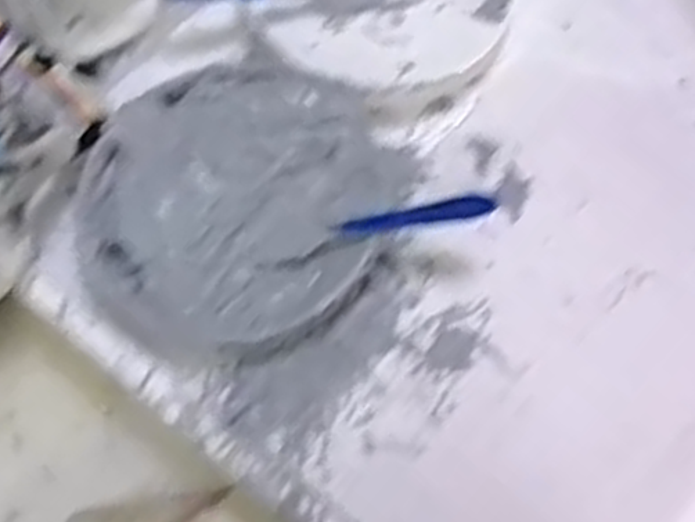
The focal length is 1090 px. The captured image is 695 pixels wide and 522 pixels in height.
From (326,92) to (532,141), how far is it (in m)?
0.07

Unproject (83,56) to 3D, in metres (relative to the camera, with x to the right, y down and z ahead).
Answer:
(-0.092, -0.072, 0.383)

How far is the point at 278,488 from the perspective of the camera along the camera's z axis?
0.33m

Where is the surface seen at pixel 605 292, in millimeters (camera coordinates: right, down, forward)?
(86, 10, 359)

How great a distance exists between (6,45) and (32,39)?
0.41 inches

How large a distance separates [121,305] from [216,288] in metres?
0.03

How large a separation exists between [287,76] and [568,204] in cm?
10.5

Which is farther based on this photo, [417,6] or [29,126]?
[417,6]

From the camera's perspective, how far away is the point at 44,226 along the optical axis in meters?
0.38

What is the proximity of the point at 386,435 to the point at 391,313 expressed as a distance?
0.132 feet

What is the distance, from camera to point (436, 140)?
1.251 feet

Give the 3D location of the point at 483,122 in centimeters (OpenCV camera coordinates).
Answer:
(4.8, -4.9, 38.2)

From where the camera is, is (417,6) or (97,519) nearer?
(97,519)

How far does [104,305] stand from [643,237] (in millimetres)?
179

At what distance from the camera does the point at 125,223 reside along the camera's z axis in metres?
0.36

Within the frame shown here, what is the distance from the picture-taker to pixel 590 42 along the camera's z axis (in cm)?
39.9

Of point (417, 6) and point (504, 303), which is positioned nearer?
point (504, 303)

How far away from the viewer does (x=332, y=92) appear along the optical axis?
1.220ft

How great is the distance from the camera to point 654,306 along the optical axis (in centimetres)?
35.6

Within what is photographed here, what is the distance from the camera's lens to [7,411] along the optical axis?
36.1 centimetres

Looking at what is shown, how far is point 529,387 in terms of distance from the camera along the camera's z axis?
34.8 centimetres
